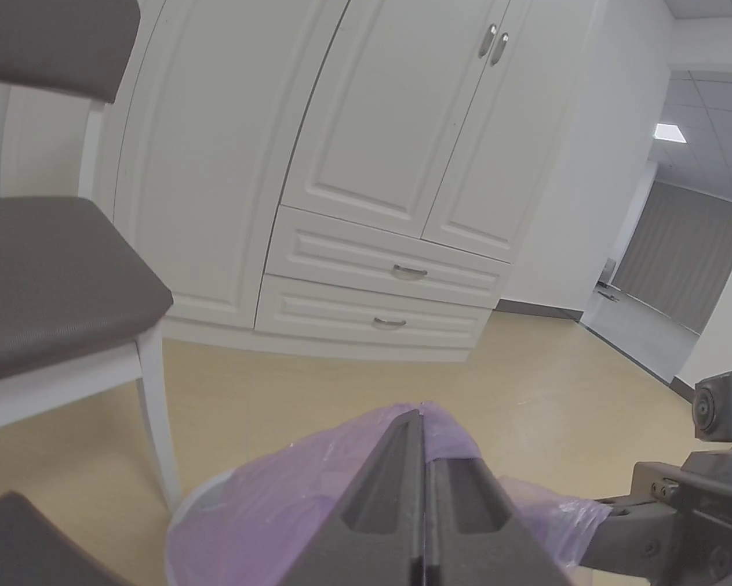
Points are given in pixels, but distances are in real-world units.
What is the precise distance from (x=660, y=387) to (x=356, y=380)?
195.2cm

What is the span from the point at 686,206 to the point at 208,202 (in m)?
6.897

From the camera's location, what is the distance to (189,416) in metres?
0.620

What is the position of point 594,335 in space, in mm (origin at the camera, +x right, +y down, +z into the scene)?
(1767, 374, 1934)

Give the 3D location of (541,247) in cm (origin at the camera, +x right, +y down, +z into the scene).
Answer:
(111.2, -27.9, 168.8)

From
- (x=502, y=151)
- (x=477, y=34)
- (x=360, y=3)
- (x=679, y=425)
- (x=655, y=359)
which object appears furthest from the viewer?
(x=655, y=359)

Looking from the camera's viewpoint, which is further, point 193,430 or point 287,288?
point 287,288

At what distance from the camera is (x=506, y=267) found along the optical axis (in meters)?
0.971

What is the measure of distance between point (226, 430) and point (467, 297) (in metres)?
0.805

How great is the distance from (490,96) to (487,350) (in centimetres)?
105.6

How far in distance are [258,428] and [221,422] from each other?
0.083 metres

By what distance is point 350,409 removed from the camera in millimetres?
798

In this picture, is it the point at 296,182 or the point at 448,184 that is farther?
the point at 448,184

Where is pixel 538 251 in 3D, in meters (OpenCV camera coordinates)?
(1.097, -0.254, 1.702)

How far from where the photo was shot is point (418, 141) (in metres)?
0.709

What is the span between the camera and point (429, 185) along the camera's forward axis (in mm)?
776

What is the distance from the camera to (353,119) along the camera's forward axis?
0.650 metres

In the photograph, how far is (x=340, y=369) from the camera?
3.100 feet

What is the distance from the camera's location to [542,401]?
3.326 ft

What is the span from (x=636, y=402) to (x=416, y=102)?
1711mm

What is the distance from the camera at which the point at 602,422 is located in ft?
3.087

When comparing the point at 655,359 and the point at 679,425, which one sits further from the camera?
the point at 655,359

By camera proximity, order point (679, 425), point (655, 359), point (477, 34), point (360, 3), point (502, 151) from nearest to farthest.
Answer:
point (360, 3)
point (477, 34)
point (502, 151)
point (679, 425)
point (655, 359)
